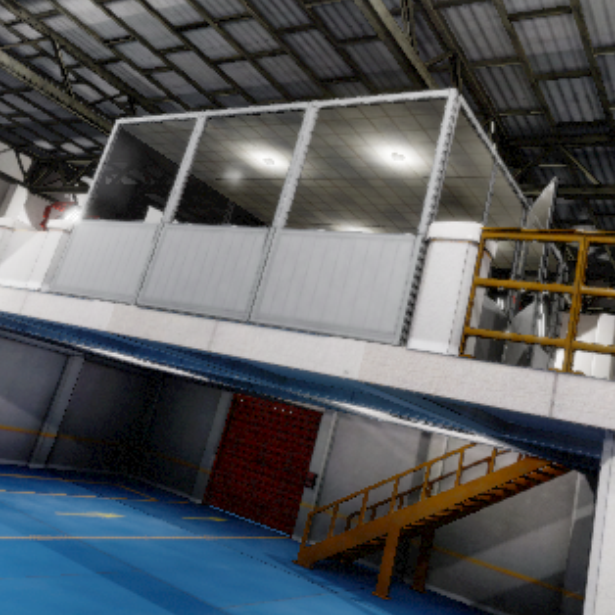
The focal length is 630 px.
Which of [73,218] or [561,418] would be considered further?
[73,218]

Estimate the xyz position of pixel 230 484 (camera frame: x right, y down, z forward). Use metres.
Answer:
(-2.48, 5.80, 22.08)

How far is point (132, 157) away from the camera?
17.6 metres

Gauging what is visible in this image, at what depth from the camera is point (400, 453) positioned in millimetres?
18929

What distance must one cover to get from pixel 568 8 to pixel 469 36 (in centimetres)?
156

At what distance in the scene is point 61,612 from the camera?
967cm

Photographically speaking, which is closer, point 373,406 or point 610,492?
point 610,492

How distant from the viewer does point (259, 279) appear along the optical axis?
7537 mm

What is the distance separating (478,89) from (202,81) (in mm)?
5604

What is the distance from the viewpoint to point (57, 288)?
968 cm

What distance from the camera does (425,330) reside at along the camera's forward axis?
20.2ft

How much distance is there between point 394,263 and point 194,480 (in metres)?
18.2

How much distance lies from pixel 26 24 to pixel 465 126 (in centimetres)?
932

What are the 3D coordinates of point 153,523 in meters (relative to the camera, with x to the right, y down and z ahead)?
(-3.87, 5.45, 17.23)

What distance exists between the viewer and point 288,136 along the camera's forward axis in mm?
8975

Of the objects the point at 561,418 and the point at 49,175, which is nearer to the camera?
the point at 561,418

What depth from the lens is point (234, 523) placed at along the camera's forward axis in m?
20.1

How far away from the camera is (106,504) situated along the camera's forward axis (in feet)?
60.1

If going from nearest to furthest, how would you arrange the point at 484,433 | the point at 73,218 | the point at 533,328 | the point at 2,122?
the point at 533,328
the point at 484,433
the point at 2,122
the point at 73,218

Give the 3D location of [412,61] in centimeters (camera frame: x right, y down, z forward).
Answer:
(141, -329, 794)

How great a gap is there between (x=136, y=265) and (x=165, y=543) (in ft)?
29.1

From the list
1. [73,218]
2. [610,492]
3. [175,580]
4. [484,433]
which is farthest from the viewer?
[73,218]

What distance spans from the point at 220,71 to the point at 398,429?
39.0ft
